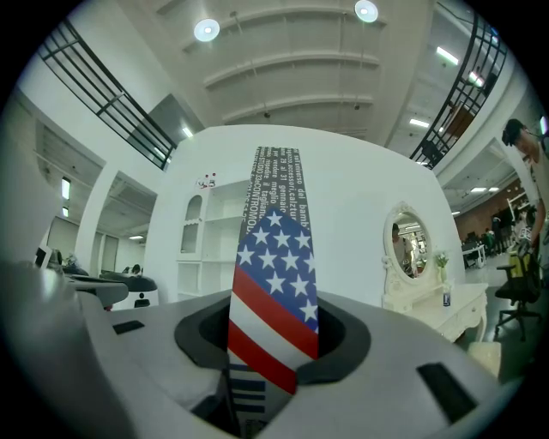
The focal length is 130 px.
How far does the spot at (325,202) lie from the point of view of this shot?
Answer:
about 113 centimeters
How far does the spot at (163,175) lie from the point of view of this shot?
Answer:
about 189 centimeters
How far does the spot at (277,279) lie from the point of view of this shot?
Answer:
about 8 centimeters
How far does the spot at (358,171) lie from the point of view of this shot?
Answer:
about 117 centimeters
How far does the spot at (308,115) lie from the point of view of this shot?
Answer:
about 392 centimeters
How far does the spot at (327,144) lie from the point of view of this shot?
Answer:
about 137 centimeters
